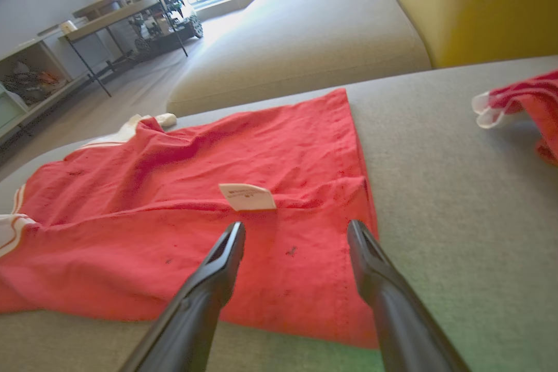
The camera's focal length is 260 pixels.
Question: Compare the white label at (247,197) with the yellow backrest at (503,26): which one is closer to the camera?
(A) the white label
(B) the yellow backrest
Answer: (A) the white label

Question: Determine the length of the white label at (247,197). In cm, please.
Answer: 3.1cm

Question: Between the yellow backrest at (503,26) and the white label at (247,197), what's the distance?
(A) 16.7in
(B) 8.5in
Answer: (A) 16.7in

